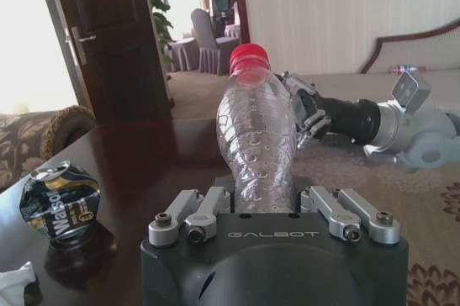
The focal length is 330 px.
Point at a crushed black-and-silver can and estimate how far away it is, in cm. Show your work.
Location: (60, 200)
Edges: (29, 178), (92, 222)
Span in pixels = √((92 − 29)² + (222 − 178)²) = 77 px
Physical span ≈ 10.6 cm
Distance = focal length × physical span ÷ span in pixels = 330 × 10.6 ÷ 77 = 45.4 cm
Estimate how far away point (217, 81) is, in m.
4.245
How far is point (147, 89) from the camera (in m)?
2.719
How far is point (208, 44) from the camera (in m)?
4.525
